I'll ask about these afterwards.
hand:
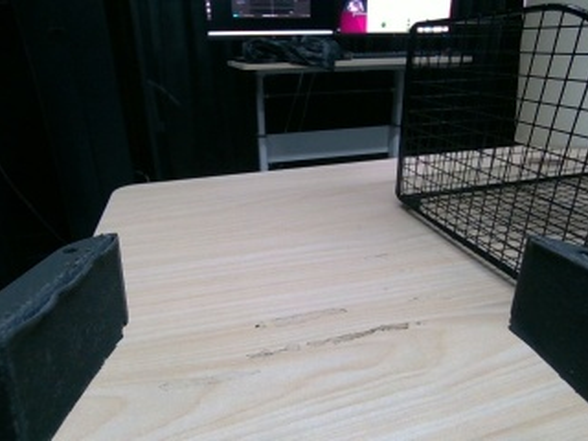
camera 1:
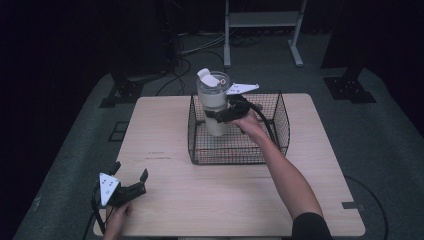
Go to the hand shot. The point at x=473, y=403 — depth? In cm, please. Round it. 19 centimetres
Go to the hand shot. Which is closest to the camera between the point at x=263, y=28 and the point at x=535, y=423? the point at x=535, y=423
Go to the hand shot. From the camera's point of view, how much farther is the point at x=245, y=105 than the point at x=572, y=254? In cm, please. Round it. 170 centimetres
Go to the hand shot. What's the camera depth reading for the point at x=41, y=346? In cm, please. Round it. 6 centimetres
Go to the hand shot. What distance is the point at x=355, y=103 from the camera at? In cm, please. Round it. 198 centimetres
